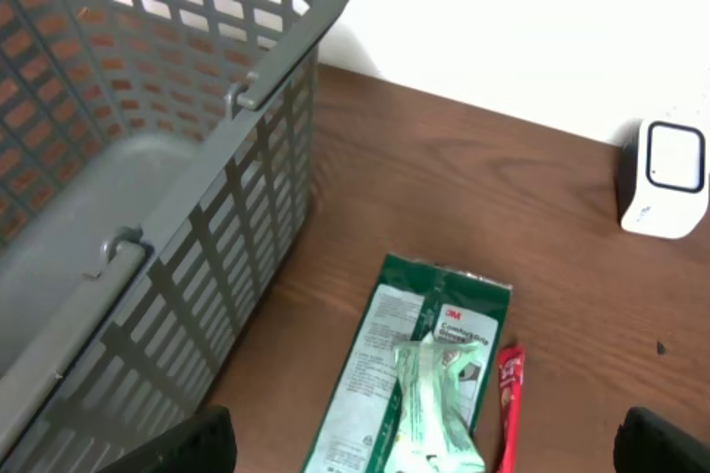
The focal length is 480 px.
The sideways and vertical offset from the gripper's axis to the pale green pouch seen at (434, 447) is 11 millimetres right and 233 millimetres down.
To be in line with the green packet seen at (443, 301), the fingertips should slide 23 millimetres right.
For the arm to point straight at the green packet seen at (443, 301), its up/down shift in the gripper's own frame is 180 millimetres down.
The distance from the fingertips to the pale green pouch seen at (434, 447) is 317 millimetres.
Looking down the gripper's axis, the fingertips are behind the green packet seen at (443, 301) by 357 millimetres.
